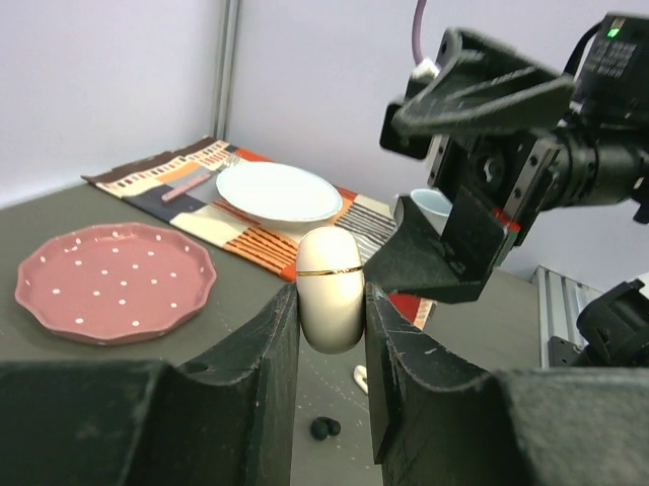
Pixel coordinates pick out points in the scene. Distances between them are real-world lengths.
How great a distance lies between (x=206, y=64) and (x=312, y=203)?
0.37 metres

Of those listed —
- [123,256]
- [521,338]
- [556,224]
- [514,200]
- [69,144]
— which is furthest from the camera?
[556,224]

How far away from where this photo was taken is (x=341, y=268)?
0.13 meters

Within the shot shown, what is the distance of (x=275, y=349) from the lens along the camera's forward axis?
3.41 inches

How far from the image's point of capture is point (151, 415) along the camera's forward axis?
0.04 m

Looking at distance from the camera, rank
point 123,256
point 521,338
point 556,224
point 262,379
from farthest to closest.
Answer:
point 556,224
point 521,338
point 123,256
point 262,379

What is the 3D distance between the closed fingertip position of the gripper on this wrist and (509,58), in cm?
15.4

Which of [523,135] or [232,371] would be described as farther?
[523,135]

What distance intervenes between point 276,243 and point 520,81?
1.460 feet

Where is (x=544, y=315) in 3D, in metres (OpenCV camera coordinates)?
(0.333, 0.112, 0.611)

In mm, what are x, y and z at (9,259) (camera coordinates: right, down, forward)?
(-362, 18, 443)

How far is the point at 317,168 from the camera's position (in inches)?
32.85

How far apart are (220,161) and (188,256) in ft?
1.09

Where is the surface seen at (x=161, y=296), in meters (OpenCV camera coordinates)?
(-0.188, 0.059, 0.441)

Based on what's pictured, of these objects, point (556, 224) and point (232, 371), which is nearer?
point (232, 371)

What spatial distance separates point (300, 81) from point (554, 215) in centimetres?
53.5

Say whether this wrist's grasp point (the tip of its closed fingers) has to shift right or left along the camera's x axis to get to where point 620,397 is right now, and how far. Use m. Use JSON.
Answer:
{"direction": "right", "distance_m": 0.023}

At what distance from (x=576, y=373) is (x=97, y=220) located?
2.006 ft

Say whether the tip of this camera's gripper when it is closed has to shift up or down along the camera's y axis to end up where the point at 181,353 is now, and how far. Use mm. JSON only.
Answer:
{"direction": "down", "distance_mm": 92}

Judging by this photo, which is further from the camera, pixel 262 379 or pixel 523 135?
pixel 523 135

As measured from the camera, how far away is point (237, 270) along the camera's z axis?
52.4 centimetres

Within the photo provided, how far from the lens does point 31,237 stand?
0.48 metres

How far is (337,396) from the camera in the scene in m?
0.40

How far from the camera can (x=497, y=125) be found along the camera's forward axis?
6.70 inches

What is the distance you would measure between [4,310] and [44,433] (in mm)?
469

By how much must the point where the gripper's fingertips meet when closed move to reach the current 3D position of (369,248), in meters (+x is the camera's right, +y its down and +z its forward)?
(0.063, -0.011, 0.491)

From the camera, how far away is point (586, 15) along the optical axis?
569mm
